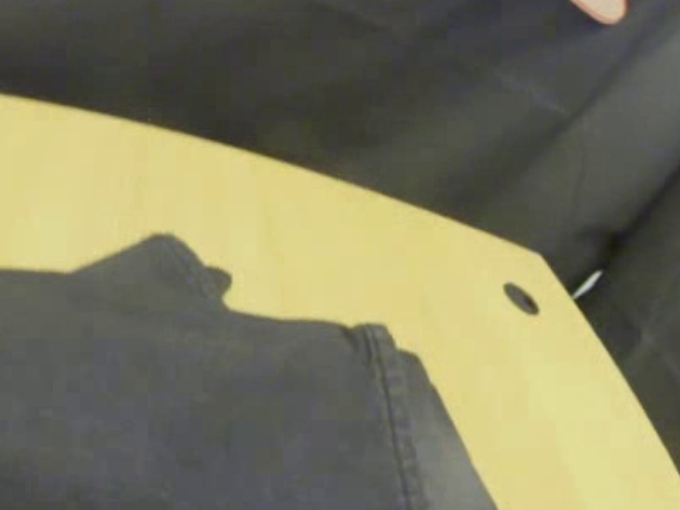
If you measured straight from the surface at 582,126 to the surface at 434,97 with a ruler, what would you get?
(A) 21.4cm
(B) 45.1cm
(A)
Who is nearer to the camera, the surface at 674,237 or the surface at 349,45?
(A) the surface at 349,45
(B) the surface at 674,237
(A)
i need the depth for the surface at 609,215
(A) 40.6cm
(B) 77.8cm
(B)
